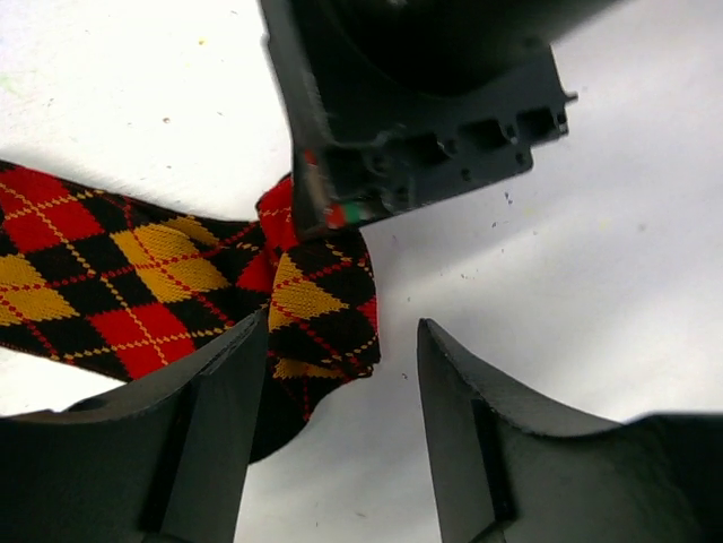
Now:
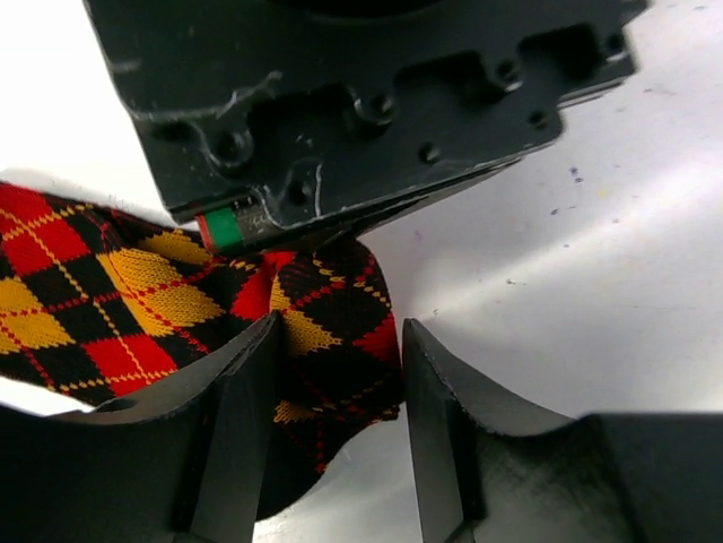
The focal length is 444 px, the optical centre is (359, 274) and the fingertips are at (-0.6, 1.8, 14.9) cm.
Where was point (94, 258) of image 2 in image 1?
[108, 237]
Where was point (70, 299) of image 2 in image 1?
[76, 275]
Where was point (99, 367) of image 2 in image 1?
[105, 336]
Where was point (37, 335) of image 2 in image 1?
[40, 308]
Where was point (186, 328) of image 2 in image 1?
[203, 293]
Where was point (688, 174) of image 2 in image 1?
[580, 200]
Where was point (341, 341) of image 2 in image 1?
[348, 306]
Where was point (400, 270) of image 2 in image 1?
[380, 263]
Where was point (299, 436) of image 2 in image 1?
[293, 389]
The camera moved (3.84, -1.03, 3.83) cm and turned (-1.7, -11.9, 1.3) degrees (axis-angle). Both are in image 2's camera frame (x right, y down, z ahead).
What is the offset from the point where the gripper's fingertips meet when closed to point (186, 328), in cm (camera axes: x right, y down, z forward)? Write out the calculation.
In image 1: (203, 293)
Lens distortion: small
Corrected for the turn = (203, 293) rotated by (1.7, 11.9, -1.3) degrees = (301, 282)
Disparity in x = 301 - 186 = 115 px
Pixels from centre = 301 - 359 = -58 px
Depth = (focal length * move right - pixels from centre * move ahead) / disparity = (444 * 3.84 - (-58) * 3.83) / 115 = (1704.96 - (-222.14)) / 115 = 1927.1 / 115 = 16.8 cm
Right of the camera = (x - centre x) * depth / focal length = (186 - 359) * 16.8 / 444 = -6.5 cm
Down from the camera = (y - centre y) * depth / focal length = (328 - 274) * 16.8 / 444 = 2.0 cm
Offset = (right, down, depth) - fingertips = (-6.5, 2.0, 16.8) - (-0.6, 1.8, 14.9) = (-5.9, 0.2, 1.9) cm
Between the fingers? no
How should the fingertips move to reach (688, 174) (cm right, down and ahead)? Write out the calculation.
In image 1: (580, 200)
Lens distortion: small
Corrected for the turn = (580, 200) rotated by (1.7, 11.9, -1.3) degrees = (710, 168)
Disparity in x = 710 - 688 = 22 px
Pixels from centre = 710 - 359 = 351 px
Depth = (focal length * move right - pixels from centre * move ahead) / disparity = (444 * 3.84 - 351 * 3.83) / 22 = (1704.96 - 1344.33) / 22 = 360.63 / 22 = 16.4 cm
Right of the camera = (x - centre x) * depth / focal length = (688 - 359) * 16.4 / 444 = 12.2 cm
Down from the camera = (y - centre y) * depth / focal length = (174 - 274) * 16.4 / 444 = -3.7 cm
Offset = (right, down, depth) - fingertips = (12.2, -3.7, 16.4) - (-0.6, 1.8, 14.9) = (12.8, -5.5, 1.5) cm
Between the fingers? no
